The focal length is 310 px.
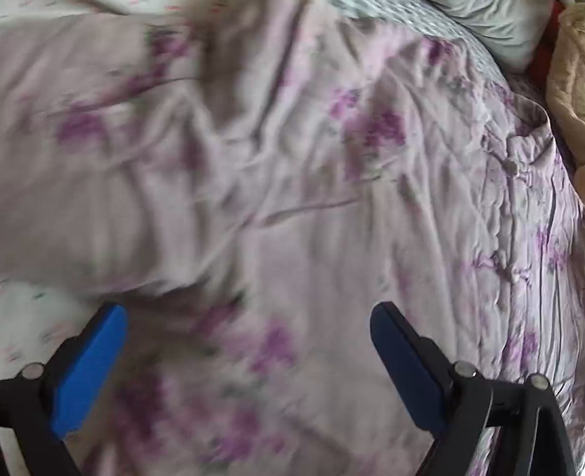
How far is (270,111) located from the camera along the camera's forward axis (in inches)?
6.76

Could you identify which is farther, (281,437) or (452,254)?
(452,254)

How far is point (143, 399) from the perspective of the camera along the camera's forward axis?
118 mm

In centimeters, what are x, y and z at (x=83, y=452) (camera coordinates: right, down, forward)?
(-9.4, 10.6, 9.6)

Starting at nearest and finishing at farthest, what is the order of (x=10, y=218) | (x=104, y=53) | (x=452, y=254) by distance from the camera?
(x=10, y=218) → (x=104, y=53) → (x=452, y=254)

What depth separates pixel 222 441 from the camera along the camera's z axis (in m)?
0.124

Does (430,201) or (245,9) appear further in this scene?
(430,201)

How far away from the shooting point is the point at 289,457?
0.426 ft

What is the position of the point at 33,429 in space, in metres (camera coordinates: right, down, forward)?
(-0.053, 0.043, 0.039)

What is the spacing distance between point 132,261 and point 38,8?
0.258 meters

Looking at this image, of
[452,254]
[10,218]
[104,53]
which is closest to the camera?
[10,218]

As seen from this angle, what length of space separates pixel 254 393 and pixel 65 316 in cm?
10.4

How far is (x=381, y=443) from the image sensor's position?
0.151 metres

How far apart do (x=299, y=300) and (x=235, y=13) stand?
7.05 inches

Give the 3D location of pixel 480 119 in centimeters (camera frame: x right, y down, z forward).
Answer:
(19.0, -11.2, 25.1)

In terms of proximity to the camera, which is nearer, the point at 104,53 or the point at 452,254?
the point at 104,53

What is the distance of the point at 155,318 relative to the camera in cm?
13.2

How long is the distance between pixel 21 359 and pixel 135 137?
0.460ft

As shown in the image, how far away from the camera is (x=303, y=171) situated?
0.610 feet

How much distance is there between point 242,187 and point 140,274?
72 mm

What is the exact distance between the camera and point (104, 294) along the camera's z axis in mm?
127

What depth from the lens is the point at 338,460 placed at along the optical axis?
13.6cm

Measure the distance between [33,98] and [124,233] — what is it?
0.112 metres
